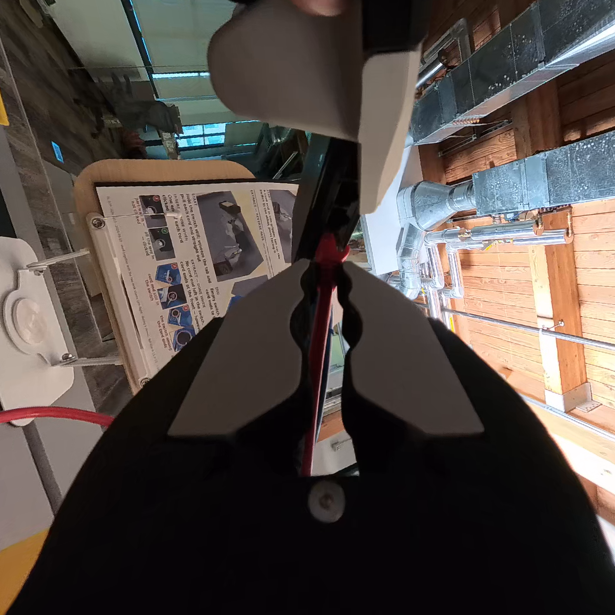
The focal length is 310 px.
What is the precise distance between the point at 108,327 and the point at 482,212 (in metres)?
3.15

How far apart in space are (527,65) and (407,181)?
1566 mm

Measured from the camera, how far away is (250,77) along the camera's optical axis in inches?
3.41

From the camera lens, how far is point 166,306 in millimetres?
418

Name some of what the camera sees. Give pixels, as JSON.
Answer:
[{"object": "thin red ethernet cord", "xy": [324, 297]}]

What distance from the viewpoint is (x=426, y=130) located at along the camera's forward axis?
229.3cm

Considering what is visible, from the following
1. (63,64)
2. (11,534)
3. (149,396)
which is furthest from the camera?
(63,64)

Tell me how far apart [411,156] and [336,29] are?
342.0 cm

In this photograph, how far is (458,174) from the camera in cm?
297.5

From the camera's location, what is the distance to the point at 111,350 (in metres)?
2.79

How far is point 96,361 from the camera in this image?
0.46m

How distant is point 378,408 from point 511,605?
0.03 meters

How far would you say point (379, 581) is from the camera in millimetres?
45

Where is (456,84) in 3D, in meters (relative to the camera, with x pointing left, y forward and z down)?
(-1.003, 1.907, -1.510)

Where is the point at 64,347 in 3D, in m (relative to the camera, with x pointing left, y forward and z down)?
(0.367, 0.517, 0.057)

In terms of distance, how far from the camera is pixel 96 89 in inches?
160.13

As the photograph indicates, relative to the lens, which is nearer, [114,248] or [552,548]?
[552,548]

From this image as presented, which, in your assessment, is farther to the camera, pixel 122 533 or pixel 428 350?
pixel 428 350
